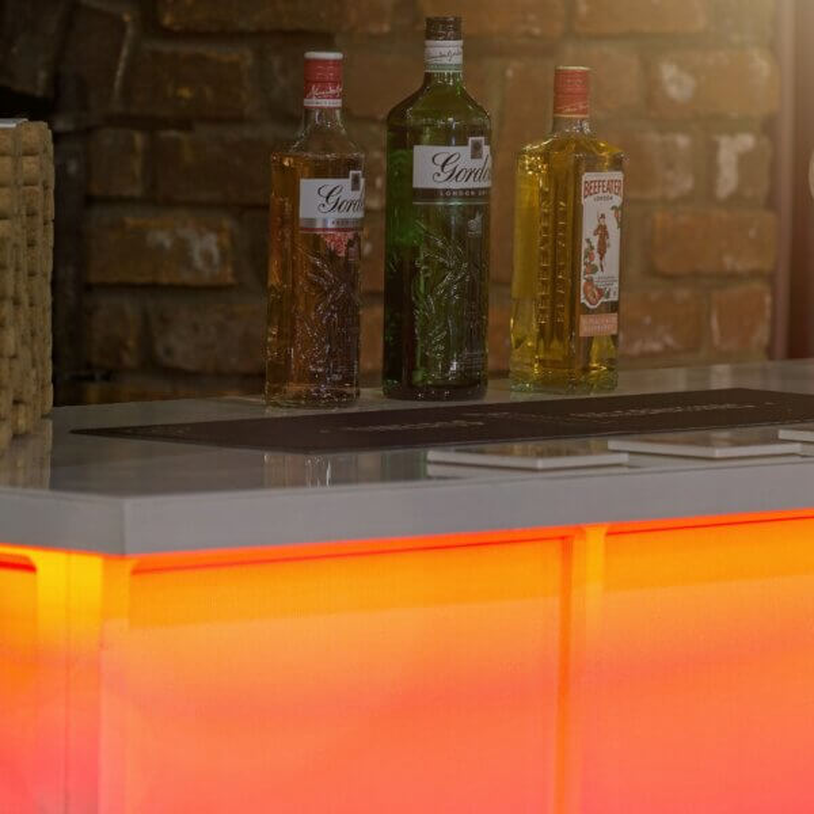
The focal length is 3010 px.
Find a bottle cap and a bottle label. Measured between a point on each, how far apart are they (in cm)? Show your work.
Bottle cap: pixel (323, 79), depth ≈ 234.2 cm
Bottle label: pixel (600, 251), depth ≈ 246.8 cm
Difference in the image plane ≈ 25.7 cm
Depth difference = 246.8 - 234.2 = 12.6 cm
Distance = sqrt(difference in the image plane^2 + depth difference^2) = sqrt(25.7^2 + 12.6^2) = 28.6 cm
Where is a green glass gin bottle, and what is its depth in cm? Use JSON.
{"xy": [438, 232], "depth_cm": 240.6}
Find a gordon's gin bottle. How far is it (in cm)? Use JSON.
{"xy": [315, 253], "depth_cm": 235.5}
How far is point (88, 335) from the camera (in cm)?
302.3
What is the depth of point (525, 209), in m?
2.504
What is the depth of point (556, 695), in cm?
214.3
